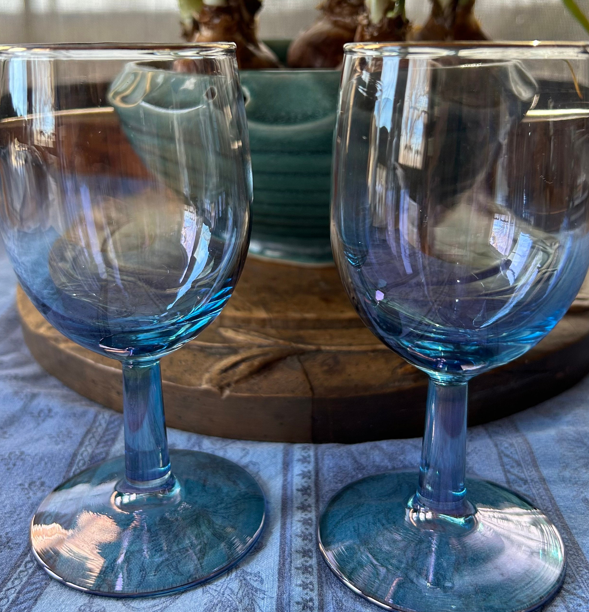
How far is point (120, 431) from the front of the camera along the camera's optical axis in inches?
15.4

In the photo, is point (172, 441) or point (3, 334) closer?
point (172, 441)

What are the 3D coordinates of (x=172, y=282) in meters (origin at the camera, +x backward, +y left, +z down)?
(-0.28, 0.05, -0.01)

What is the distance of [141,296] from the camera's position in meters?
0.28

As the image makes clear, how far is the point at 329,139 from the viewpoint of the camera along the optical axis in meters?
0.45

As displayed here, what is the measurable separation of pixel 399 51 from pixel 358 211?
55 mm

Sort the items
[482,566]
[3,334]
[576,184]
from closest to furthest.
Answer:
[576,184]
[482,566]
[3,334]

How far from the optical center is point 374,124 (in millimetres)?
244

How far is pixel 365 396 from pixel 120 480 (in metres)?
0.12

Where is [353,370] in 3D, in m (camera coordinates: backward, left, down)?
(-0.37, -0.03, 0.03)

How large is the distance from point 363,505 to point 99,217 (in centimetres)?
17

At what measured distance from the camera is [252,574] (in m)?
0.28

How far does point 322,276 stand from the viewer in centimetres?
50

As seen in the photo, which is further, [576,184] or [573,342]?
[573,342]

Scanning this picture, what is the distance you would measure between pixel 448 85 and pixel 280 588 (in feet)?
0.62

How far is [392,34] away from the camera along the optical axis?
0.46 meters

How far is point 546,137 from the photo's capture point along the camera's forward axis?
9.2 inches

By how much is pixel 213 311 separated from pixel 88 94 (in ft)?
0.31

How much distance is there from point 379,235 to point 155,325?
0.09 meters

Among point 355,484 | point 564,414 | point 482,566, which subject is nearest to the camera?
point 482,566

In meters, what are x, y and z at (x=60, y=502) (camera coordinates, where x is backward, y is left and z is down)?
(-0.32, 0.10, 0.09)

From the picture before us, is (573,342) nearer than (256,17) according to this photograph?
Yes

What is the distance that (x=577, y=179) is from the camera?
0.24 metres
